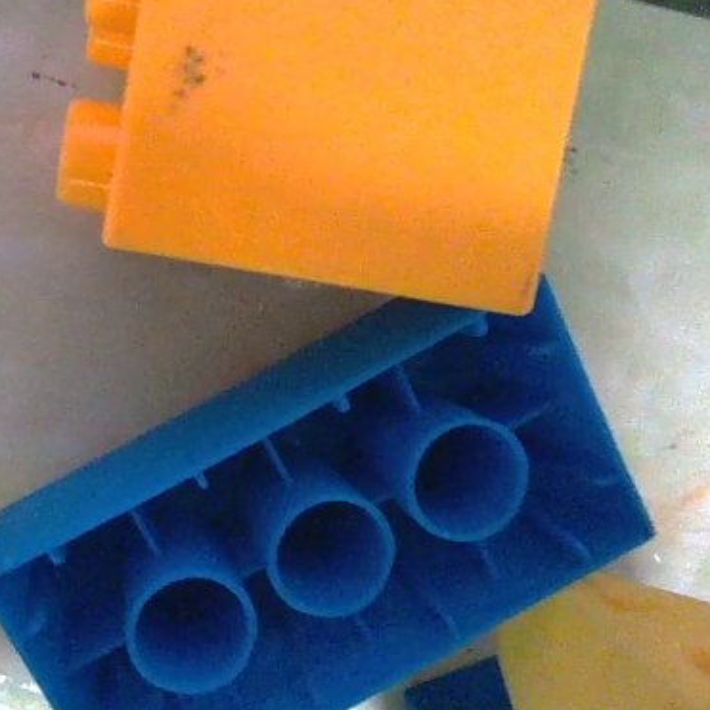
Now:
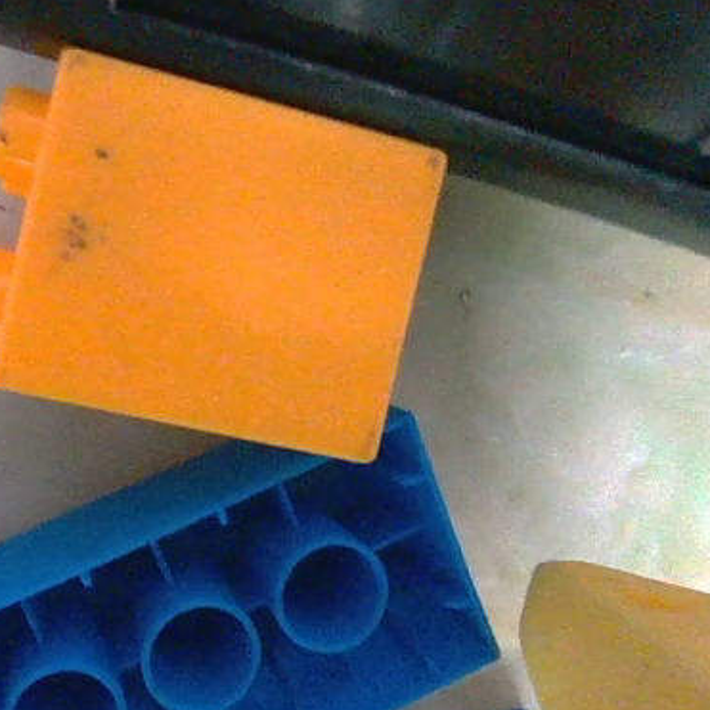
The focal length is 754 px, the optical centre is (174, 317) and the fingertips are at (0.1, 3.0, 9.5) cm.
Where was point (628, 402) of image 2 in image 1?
out of view
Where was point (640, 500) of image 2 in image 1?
out of view
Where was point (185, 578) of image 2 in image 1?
[302, 475]
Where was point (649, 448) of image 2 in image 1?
out of view
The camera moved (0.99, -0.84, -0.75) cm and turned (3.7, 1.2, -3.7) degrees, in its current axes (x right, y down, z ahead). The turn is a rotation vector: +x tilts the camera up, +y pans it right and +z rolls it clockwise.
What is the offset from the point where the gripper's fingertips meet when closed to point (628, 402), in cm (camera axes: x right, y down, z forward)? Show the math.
In image 1: out of view, so can't triangulate
Depth by eye ≈ 11.3 cm
Right of the camera = (x - centre x) × depth / focal length = (628 - 174) × 11.3 / 754 = 6.8 cm
Down from the camera = (y - centre y) × depth / focal length = (402 - 317) × 11.3 / 754 = 1.3 cm
Offset = (right, down, depth) - fingertips = (6.8, 1.3, 11.3) - (0.1, 3.0, 9.5) = (6.7, -1.7, 1.8) cm
Between the fingers? no
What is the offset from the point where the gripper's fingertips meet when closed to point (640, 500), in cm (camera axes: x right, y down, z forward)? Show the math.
In image 1: out of view, so can't triangulate
Depth by eye ≈ 11.5 cm
Right of the camera = (x - centre x) × depth / focal length = (640 - 174) × 11.5 / 754 = 7.1 cm
Down from the camera = (y - centre y) × depth / focal length = (500 - 317) × 11.5 / 754 = 2.8 cm
Offset = (right, down, depth) - fingertips = (7.1, 2.8, 11.5) - (0.1, 3.0, 9.5) = (7.0, -0.2, 2.0) cm
Between the fingers? no
